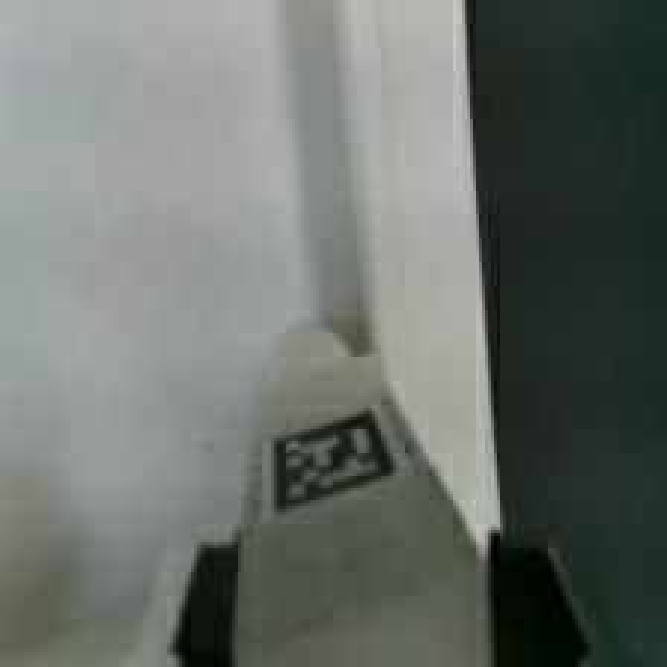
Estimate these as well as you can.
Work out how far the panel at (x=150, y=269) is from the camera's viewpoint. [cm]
The distance from the camera to the panel at (x=150, y=269) is 13.7 centimeters.
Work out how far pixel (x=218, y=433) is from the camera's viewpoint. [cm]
The distance from the camera to pixel (x=218, y=433) is 14.5 centimeters.
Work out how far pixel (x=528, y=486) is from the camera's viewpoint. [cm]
The distance from the camera to pixel (x=528, y=486) is 16.1 centimeters.
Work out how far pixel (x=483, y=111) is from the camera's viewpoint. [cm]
The distance from the camera to pixel (x=483, y=111) is 14.4 centimeters.
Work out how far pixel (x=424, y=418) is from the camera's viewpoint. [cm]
The distance from the camera to pixel (x=424, y=418) is 12.4 centimeters.
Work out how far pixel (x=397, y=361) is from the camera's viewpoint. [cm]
The distance from the camera to pixel (x=397, y=361) is 12.2 centimeters.
